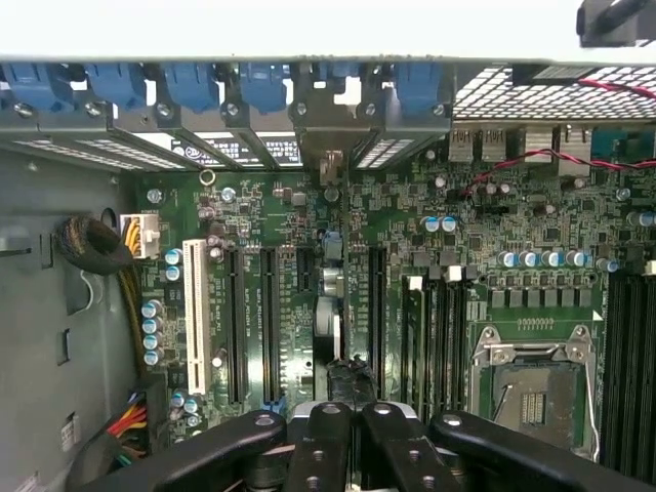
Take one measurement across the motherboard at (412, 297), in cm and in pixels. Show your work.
Physical size: about 27.4 cm
Edges: (143, 286), (608, 305)
Apparent size = sqrt((608 - 143)^2 + (305 - 286)^2) = 465 px
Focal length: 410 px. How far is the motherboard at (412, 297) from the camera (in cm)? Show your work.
Depth = focal length * physical size / apparent size = 410 * 27.4 / 465 = 24.2 cm
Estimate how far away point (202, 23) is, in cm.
7.7
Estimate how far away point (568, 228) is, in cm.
23.4
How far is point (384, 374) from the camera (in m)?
0.236
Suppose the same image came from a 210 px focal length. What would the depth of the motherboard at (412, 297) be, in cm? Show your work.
Depth = focal length * physical size / apparent size = 210 * 27.4 / 465 = 12.4 cm
